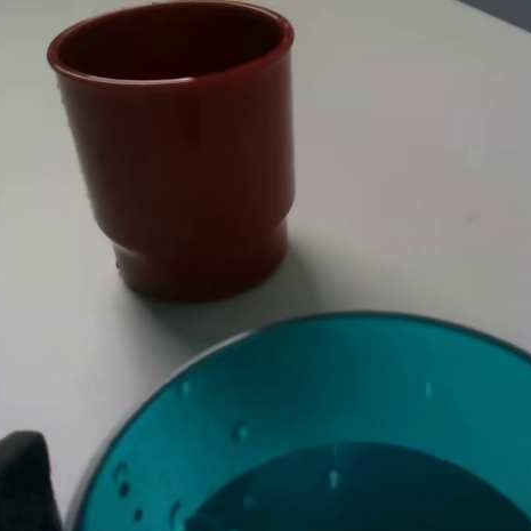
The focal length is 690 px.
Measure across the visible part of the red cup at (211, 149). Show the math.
Real size ≈ 7.5 cm
Opposite edges: (77, 151), (291, 149)
Size in the image = √((291 − 77)² + (151 − 149)²) = 214 px
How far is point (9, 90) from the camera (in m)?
0.43
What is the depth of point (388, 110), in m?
0.40
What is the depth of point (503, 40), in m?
0.47
